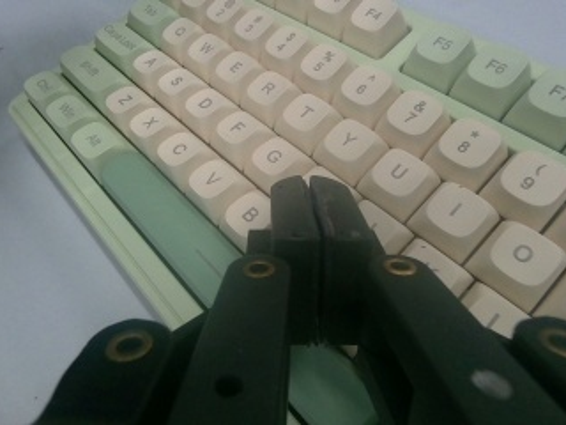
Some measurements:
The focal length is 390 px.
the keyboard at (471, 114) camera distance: 0.120 metres
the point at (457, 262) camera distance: 0.100 metres
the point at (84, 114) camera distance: 0.148 metres
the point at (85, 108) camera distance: 0.150 metres
